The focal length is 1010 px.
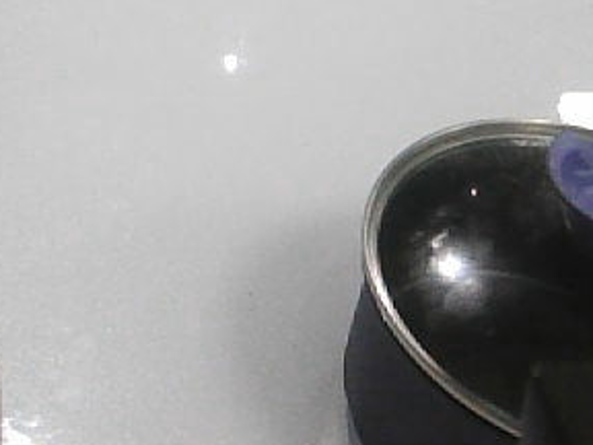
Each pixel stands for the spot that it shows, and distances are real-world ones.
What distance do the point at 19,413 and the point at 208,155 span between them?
0.592 ft

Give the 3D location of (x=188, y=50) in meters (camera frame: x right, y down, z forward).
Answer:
(-0.065, -0.103, 0.601)

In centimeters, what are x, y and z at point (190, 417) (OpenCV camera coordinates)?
(-4.4, 8.1, 42.3)

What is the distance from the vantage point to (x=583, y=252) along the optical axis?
1.195ft

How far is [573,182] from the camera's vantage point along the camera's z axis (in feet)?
1.17

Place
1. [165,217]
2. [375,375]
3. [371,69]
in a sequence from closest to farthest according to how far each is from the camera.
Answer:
[375,375], [165,217], [371,69]

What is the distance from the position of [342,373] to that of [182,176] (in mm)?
142

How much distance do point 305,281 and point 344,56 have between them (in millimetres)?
190

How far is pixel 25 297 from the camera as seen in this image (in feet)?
1.49

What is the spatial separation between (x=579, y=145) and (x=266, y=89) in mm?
250

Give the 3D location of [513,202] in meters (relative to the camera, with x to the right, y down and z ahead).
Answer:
(0.088, -0.008, 0.412)

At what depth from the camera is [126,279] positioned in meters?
0.47

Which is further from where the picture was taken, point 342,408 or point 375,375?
point 342,408

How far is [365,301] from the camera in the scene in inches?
15.12

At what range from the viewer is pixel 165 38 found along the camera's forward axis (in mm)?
607

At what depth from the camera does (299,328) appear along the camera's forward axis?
0.46 metres

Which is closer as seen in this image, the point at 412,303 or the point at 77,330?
the point at 412,303

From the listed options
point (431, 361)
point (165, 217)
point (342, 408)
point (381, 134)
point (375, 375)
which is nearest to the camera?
point (431, 361)

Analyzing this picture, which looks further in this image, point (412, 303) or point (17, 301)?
point (17, 301)

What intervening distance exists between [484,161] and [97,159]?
0.676ft

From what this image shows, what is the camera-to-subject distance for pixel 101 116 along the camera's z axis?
55.0 centimetres

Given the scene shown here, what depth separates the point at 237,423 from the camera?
42.5 cm

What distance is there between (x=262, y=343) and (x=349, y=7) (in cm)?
28.5
